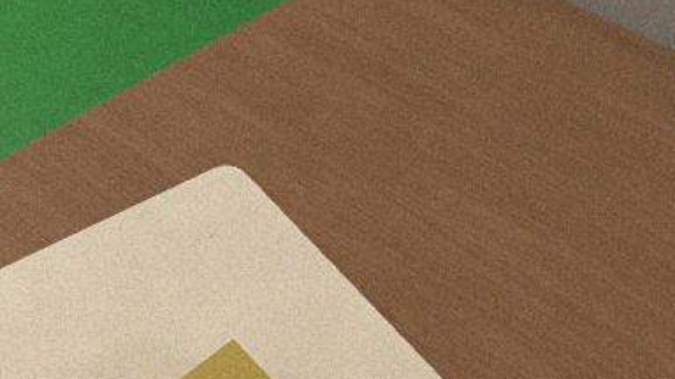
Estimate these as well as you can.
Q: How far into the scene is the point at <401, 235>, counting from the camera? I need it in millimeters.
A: Approximately 329 mm.
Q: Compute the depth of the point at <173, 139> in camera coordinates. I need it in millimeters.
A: 368 mm.
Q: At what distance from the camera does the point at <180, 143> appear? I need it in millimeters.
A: The camera is 367 mm from the point at <180, 143>.
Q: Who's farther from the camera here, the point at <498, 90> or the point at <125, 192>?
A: The point at <498, 90>, it's more distant.
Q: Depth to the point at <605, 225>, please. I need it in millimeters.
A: About 347 mm.
